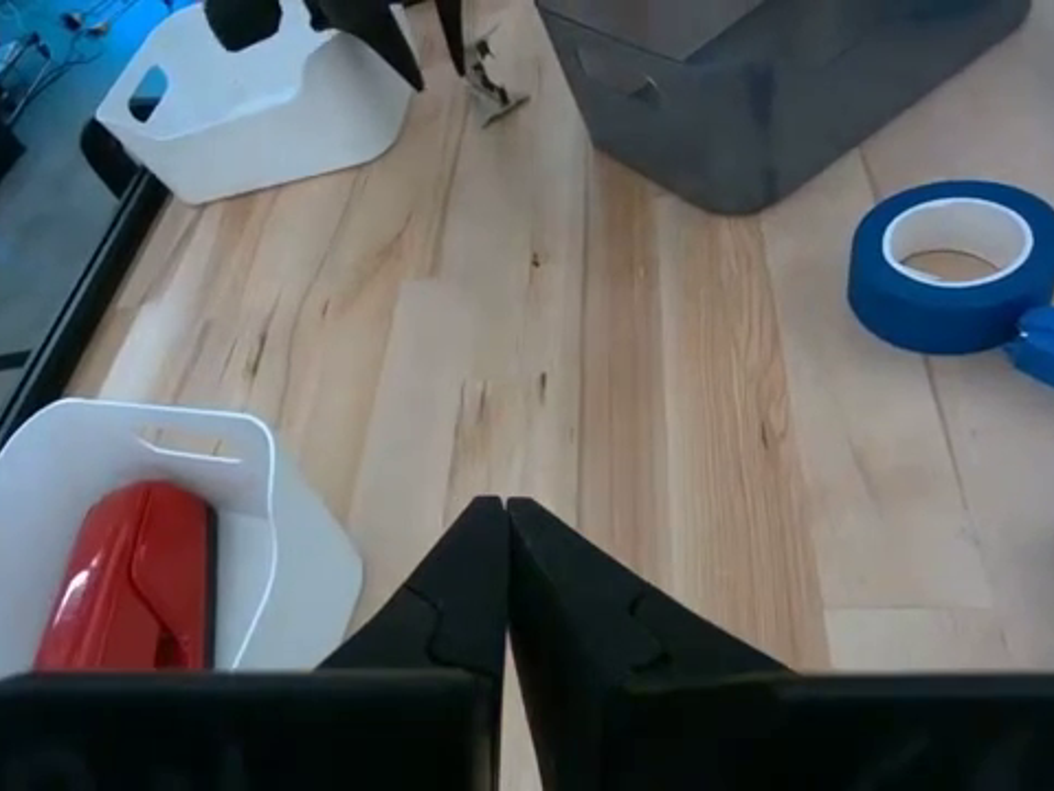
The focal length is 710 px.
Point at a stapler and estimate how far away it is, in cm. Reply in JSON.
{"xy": [132, 611], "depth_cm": 25.7}
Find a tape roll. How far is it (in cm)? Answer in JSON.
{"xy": [936, 317], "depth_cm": 23.5}
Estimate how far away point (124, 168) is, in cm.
59.1
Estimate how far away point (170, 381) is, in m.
0.40
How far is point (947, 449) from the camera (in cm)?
22.7
